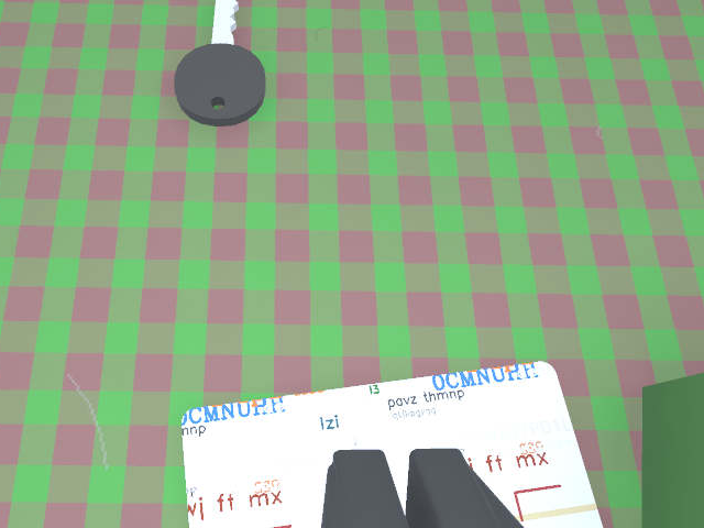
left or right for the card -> right
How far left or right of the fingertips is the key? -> left: 0.033 m
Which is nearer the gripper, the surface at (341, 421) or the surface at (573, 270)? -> the surface at (341, 421)
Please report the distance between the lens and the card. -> ~0.128 m
